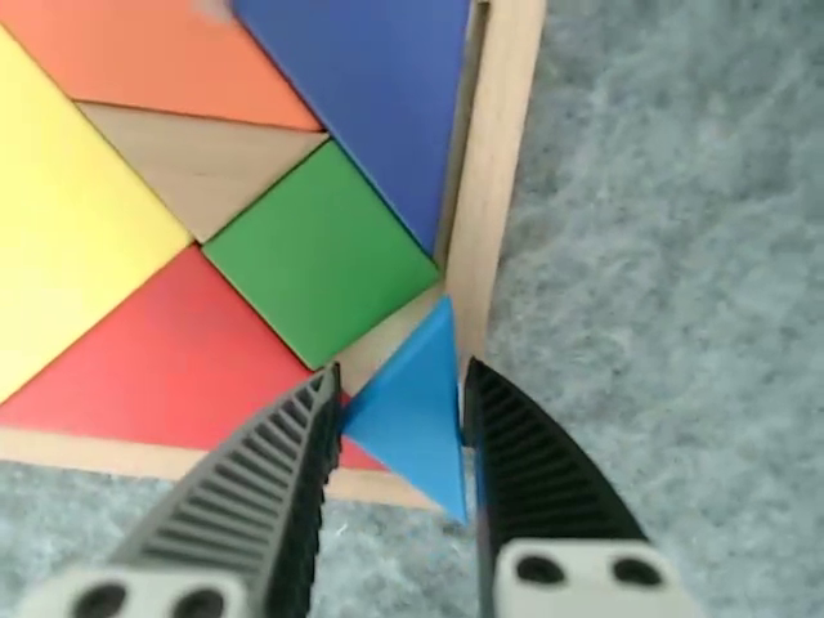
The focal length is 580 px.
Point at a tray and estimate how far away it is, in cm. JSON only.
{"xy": [497, 168], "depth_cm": 11.3}
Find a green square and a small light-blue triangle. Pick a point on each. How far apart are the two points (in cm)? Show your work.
Green square: pixel (322, 259), depth: about 12.0 cm
Small light-blue triangle: pixel (413, 398), depth: about 11.4 cm
Difference in the image plane: about 3.4 cm
Depth difference = 12.0 - 11.4 = 0.6 cm
Distance = sqrt(difference in the image plane^2 + depth difference^2) = sqrt(3.4^2 + 0.6^2) = 3.5 cm
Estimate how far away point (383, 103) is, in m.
0.108
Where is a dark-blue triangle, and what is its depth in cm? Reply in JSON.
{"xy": [374, 89], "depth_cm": 10.7}
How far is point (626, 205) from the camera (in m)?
0.125
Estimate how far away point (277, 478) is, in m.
0.092
